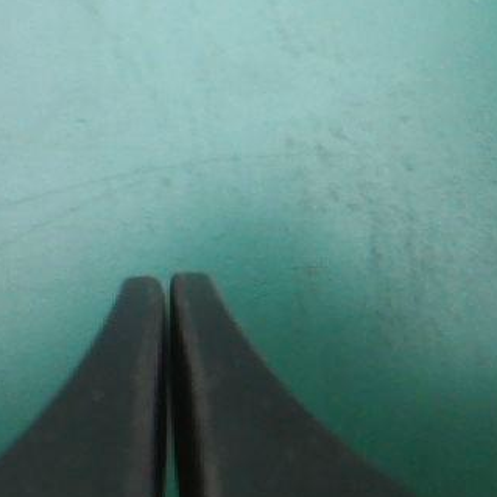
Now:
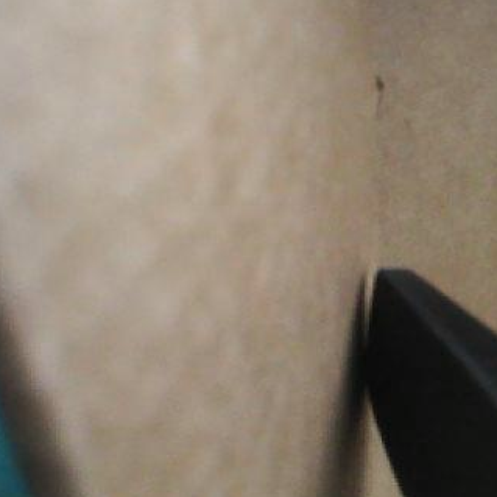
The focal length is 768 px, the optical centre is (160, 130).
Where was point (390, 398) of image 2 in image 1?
on the gripper
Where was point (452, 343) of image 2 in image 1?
on the gripper
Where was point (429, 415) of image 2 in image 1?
on the gripper
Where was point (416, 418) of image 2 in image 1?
on the gripper
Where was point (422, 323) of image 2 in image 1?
on the gripper
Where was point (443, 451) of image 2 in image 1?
on the gripper
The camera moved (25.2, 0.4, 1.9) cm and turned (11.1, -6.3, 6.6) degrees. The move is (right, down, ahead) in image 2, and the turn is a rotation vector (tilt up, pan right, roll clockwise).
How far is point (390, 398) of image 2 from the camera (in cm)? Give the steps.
Match in image 1: it moves with the camera, so can't triangulate
Estimated depth ≈ 10.9 cm
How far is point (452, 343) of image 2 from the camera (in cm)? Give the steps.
Match in image 1: it moves with the camera, so can't triangulate
Estimated depth ≈ 9.2 cm
